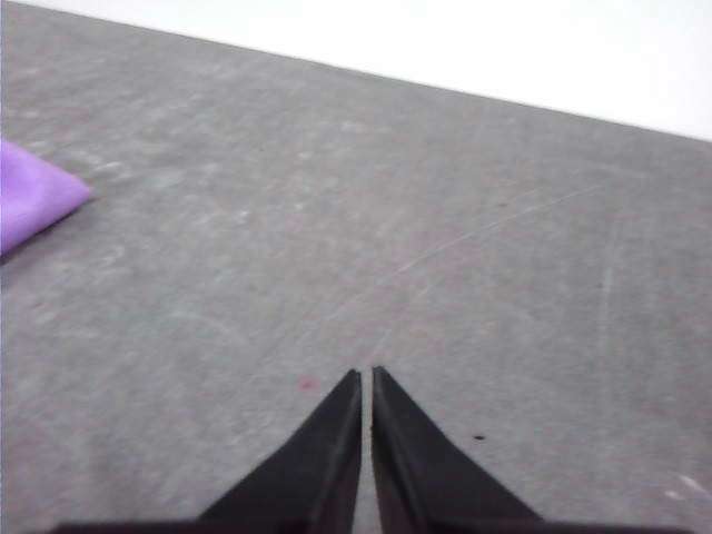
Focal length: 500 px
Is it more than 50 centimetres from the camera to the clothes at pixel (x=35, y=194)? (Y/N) N
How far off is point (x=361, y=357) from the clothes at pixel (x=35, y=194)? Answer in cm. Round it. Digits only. 23
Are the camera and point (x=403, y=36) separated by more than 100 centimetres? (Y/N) N
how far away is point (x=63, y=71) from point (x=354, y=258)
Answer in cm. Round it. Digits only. 44
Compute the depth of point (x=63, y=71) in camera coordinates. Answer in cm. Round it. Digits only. 56
